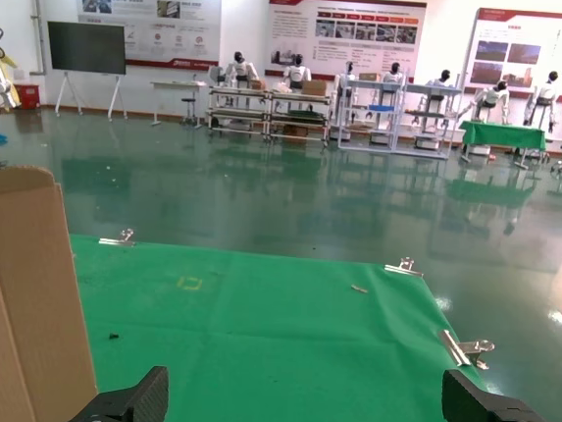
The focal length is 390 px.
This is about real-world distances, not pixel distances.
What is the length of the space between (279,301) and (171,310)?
0.174 metres

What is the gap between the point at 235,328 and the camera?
56.3 cm

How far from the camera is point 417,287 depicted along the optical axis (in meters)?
0.740

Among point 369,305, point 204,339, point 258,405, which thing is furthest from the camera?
point 369,305

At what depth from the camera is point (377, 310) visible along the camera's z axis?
0.643m

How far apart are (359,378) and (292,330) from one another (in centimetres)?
12.5

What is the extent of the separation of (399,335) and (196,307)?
1.035 ft

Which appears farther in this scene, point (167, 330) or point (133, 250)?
point (133, 250)

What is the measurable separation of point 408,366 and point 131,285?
455 millimetres

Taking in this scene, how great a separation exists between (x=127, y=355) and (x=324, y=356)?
0.257 m

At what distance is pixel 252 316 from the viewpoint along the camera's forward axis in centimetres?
59.5

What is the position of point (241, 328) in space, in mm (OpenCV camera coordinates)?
(-58, 172, 564)

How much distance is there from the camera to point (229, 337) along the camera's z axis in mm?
541

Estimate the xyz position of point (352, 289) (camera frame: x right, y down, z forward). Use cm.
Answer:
(13.2, 14.4, 70.9)

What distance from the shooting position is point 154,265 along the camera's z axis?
727 millimetres

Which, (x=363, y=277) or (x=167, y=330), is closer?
(x=167, y=330)

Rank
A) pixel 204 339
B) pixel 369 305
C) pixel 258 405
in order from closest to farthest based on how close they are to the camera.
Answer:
1. pixel 258 405
2. pixel 204 339
3. pixel 369 305

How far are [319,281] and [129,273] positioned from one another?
0.347 meters

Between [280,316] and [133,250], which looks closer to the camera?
[280,316]

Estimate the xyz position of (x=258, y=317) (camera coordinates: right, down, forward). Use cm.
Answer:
(-3.5, 16.4, 59.3)

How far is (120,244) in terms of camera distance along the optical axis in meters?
0.800

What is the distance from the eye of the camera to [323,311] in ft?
2.062

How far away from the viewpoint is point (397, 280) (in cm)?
76.3
